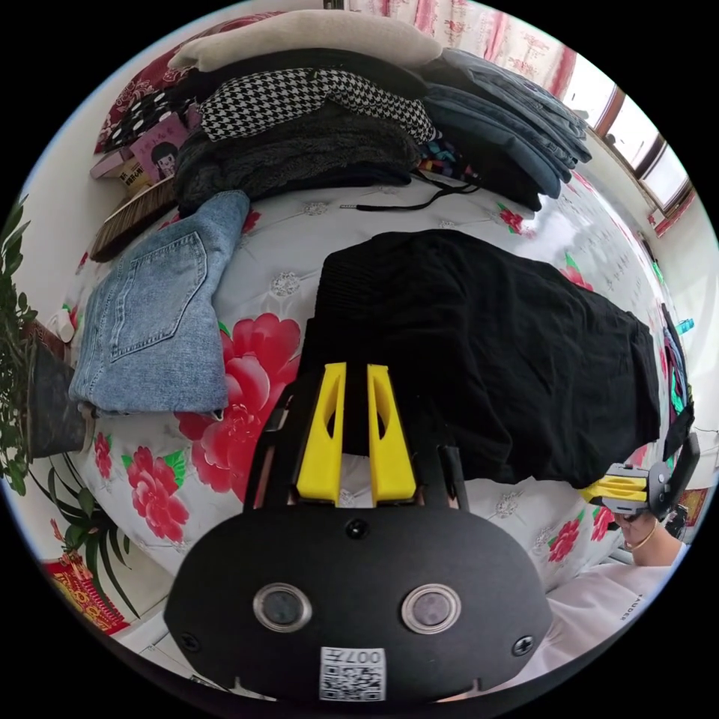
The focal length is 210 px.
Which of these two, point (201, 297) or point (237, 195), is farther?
point (237, 195)

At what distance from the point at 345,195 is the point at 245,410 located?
0.34 metres

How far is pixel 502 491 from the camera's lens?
19.0 centimetres

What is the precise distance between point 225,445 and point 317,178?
0.39 metres

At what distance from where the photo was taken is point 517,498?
188 millimetres

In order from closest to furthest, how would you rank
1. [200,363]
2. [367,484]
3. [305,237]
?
1. [200,363]
2. [367,484]
3. [305,237]

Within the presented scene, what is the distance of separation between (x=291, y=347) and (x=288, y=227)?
18.5 centimetres

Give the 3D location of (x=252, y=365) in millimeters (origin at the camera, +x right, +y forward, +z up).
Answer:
(-119, 211, -1)

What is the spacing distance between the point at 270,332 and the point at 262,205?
241mm

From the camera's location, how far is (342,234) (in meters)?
0.25

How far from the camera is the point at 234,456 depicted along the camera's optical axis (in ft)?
0.63

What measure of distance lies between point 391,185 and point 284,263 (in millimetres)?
238

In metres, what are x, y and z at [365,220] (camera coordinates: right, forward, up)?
(0.005, 0.261, 0.205)

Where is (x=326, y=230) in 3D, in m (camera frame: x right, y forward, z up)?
(-0.049, 0.254, 0.184)

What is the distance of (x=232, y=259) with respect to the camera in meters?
0.24

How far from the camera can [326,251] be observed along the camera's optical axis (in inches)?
9.66

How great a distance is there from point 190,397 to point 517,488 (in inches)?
14.47

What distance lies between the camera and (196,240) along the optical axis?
0.557 feet

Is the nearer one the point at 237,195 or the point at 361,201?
the point at 237,195

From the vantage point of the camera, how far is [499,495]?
18.9 cm

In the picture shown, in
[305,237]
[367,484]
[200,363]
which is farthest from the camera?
[305,237]

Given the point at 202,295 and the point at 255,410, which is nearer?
the point at 202,295

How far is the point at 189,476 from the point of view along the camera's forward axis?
0.597ft
